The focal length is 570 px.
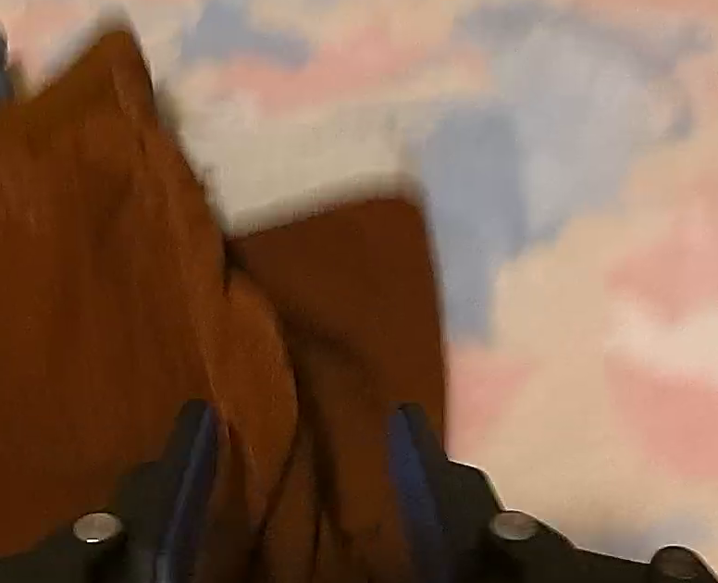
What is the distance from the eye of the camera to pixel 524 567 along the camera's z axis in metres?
0.073

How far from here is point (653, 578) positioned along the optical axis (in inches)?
2.71

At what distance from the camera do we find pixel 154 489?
8.7cm

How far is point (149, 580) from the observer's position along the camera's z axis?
68 mm

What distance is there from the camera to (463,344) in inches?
6.89

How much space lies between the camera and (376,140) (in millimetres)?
227

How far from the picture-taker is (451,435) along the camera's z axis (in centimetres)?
15.9

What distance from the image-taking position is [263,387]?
16.9 centimetres

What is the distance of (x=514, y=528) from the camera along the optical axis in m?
0.081
